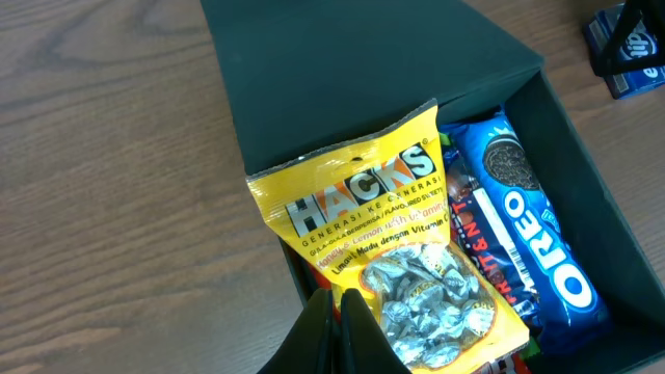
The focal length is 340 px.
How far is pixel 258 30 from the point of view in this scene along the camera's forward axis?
0.292 m

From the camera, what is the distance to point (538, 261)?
0.227m

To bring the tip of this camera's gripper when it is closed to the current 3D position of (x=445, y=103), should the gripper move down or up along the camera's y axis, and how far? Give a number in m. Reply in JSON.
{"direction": "up", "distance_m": 0.087}

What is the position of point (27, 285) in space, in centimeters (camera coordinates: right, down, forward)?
(-24.1, 7.6, 26.1)

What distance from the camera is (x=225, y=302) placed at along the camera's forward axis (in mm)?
261

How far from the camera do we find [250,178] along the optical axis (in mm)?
187

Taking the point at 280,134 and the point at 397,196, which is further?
the point at 280,134

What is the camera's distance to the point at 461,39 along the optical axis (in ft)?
0.776

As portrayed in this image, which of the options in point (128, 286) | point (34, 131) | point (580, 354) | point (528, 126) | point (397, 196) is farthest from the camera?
point (34, 131)

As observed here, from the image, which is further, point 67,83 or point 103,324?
point 67,83

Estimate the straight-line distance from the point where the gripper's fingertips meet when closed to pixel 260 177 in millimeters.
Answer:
107

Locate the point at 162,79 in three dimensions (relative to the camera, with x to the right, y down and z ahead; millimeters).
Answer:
(-153, -96, 297)

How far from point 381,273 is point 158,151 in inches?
8.42

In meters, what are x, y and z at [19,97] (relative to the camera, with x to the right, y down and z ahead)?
(-0.277, -0.079, 0.292)

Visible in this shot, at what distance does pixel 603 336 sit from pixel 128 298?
1.115 ft

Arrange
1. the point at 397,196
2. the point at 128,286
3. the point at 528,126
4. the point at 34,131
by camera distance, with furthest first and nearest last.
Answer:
1. the point at 34,131
2. the point at 128,286
3. the point at 528,126
4. the point at 397,196

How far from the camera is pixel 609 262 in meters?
0.213

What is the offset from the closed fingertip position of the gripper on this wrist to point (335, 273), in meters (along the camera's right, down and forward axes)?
(0.001, 0.013, 0.089)

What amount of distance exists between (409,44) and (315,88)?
77 millimetres

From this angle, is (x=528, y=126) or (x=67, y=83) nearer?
(x=528, y=126)

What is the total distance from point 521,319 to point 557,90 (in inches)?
8.37

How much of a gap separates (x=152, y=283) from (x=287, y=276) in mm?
106

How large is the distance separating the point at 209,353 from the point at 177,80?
229 mm

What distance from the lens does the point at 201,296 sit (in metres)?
0.262

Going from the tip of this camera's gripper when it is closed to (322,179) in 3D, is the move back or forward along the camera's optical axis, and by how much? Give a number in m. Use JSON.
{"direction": "forward", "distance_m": 0.093}

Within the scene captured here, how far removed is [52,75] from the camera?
29.7 cm

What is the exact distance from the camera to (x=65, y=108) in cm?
29.1
